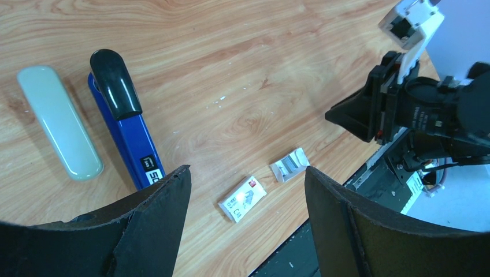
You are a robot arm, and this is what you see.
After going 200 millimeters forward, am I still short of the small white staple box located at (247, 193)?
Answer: no
